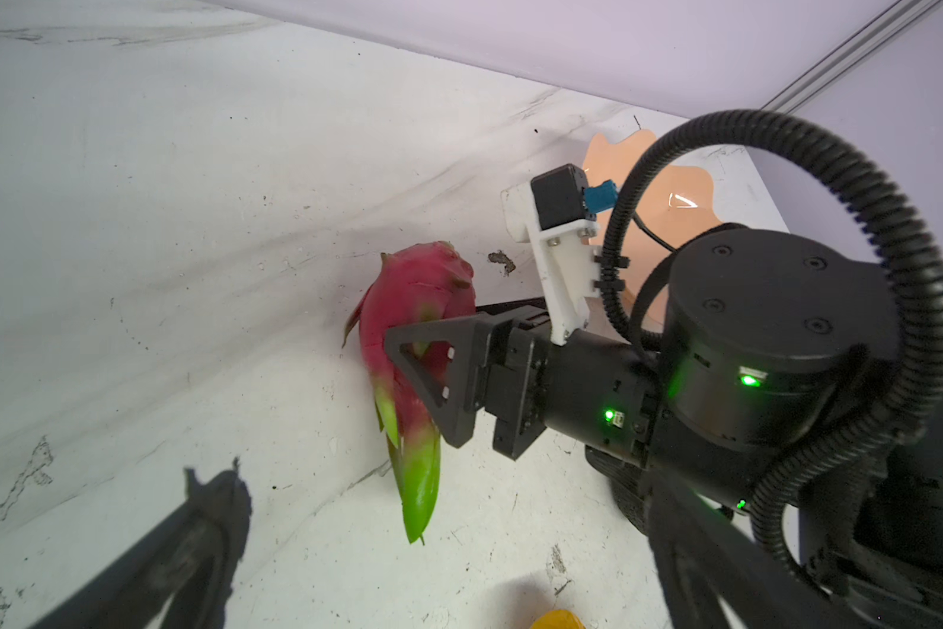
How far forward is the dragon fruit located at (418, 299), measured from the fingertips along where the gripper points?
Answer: Approximately 6.4 in
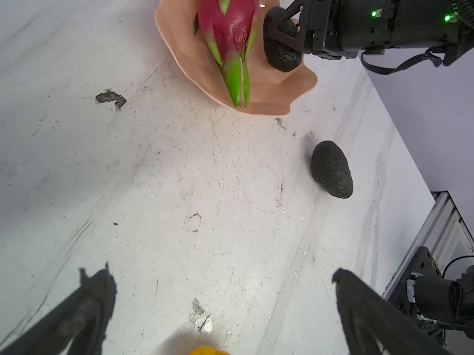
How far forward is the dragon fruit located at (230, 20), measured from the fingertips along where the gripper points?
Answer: Approximately 9.9 in
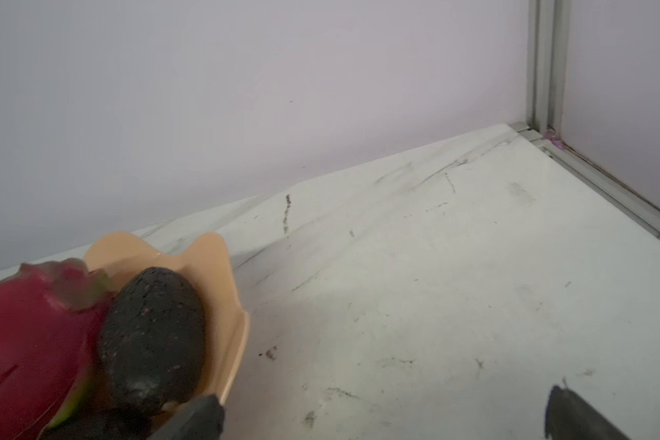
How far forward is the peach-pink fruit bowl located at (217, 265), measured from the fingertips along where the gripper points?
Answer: Approximately 5.1 in
